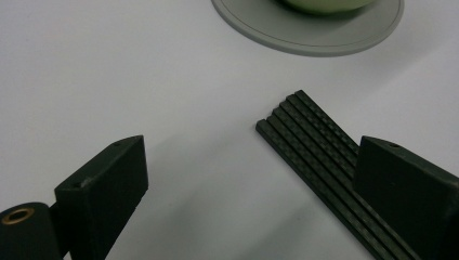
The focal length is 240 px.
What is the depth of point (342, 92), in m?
0.150
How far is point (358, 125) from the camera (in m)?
0.139
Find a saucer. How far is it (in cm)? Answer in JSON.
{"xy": [309, 41], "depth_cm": 16.4}
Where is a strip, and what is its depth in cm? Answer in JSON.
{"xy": [318, 157], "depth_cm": 12.4}
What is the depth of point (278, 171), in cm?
12.5
